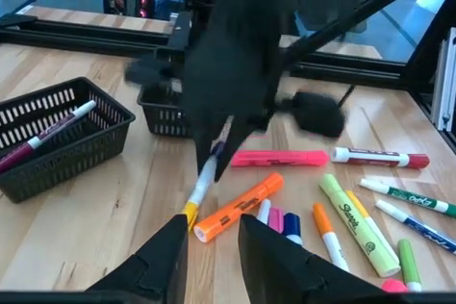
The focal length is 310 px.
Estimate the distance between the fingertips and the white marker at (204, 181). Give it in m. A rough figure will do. Distance is 0.20 meters.
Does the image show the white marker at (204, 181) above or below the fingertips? In the image, the white marker at (204, 181) is above the fingertips.
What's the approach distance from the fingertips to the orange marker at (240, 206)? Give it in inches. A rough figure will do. Around 7 inches forward.
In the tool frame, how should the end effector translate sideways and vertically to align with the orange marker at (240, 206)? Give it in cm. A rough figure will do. Shift 4 centimeters right and 8 centimeters down.
